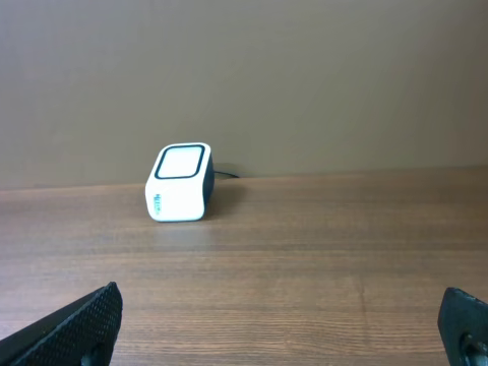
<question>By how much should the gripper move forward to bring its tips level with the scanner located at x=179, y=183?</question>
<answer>37.6 cm forward.</answer>
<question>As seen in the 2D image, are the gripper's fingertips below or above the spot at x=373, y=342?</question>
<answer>Above.</answer>
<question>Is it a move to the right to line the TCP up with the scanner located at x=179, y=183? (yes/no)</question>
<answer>no</answer>
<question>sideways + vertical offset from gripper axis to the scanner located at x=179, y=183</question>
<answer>15.5 cm left / 13.7 cm down.</answer>
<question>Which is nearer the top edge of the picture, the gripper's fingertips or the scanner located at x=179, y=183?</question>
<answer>The scanner located at x=179, y=183.</answer>
